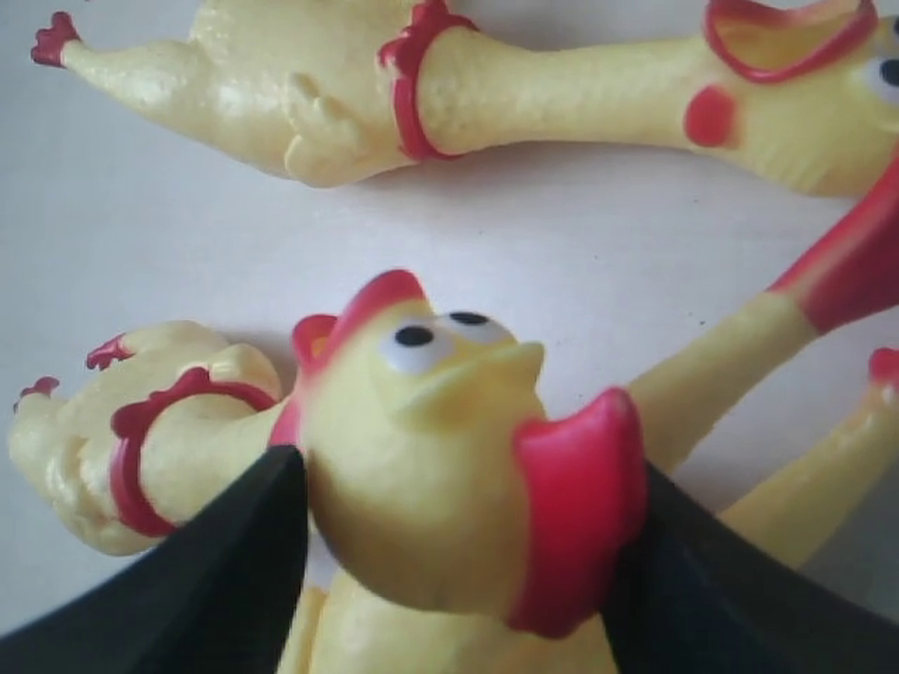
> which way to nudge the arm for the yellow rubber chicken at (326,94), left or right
Left.
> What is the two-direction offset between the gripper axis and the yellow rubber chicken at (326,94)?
Left: 0.036 m, then up: 0.058 m.
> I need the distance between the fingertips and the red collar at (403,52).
0.143 m.
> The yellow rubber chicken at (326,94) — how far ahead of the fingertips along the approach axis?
0.129 m.
